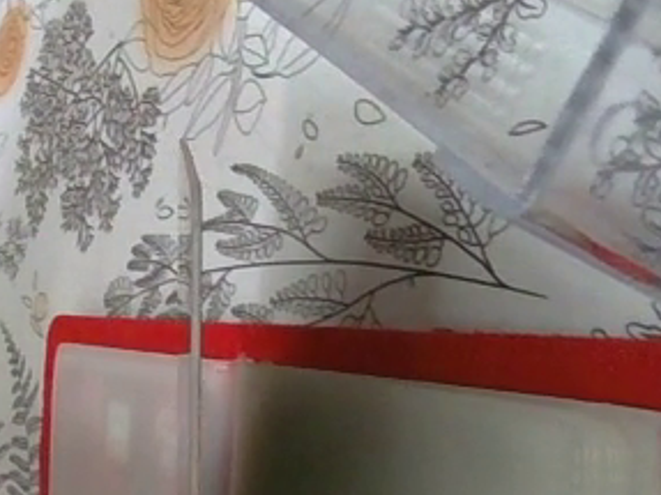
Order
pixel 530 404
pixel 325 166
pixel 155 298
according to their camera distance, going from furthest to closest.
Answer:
pixel 155 298, pixel 325 166, pixel 530 404

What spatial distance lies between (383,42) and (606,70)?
1.48 inches

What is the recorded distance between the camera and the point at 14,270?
0.235 meters

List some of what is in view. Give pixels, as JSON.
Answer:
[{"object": "thin pale sheet", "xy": [194, 378]}]

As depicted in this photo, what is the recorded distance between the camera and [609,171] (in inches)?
4.04

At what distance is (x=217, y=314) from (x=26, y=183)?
0.347 ft

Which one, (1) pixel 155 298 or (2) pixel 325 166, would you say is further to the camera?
(1) pixel 155 298

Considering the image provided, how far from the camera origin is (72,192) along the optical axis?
0.696 ft

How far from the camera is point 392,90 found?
0.429 feet

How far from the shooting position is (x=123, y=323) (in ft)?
0.553

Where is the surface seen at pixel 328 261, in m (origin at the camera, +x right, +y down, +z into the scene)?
(-0.001, 0.002, 0.136)

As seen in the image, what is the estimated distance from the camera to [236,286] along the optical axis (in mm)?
153

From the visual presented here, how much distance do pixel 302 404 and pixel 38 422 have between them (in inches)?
4.41

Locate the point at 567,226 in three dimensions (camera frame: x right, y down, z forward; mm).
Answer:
(26, -2, 106)

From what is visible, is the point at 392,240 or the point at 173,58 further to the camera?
the point at 173,58

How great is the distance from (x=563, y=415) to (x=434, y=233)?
3.4cm

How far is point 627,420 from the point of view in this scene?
90mm

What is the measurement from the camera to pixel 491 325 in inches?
4.39
